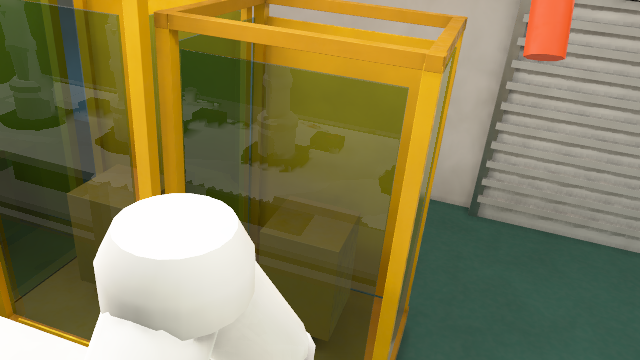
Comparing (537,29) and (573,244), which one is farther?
(573,244)

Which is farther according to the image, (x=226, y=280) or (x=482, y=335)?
(x=482, y=335)

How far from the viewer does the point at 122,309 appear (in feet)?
1.247

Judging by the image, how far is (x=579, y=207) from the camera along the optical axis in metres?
3.789

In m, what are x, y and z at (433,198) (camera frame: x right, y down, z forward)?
(0.943, 0.154, 4.260)

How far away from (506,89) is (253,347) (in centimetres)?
345.3

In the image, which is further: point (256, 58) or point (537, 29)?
point (256, 58)

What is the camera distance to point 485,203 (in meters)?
3.960

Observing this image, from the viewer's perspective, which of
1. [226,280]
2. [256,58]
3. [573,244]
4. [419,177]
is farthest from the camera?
[573,244]

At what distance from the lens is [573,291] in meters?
3.306

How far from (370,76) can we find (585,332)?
198.5 cm

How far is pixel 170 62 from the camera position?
1.727 m

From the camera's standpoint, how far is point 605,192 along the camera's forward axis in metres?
3.685

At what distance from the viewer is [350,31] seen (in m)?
2.281

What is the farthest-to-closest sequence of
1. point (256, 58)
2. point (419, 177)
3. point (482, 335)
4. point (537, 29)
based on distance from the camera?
point (482, 335) > point (256, 58) > point (419, 177) > point (537, 29)

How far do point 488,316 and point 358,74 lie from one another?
1667 millimetres

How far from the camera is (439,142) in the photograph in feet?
7.642

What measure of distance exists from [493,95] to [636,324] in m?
1.754

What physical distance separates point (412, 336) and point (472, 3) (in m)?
2.280

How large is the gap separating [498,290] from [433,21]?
1.883 meters

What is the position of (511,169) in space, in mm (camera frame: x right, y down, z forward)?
(1414, -78, 3786)

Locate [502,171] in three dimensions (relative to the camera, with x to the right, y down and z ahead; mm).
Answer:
(1376, -64, 3865)

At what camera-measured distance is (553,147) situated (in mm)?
3673
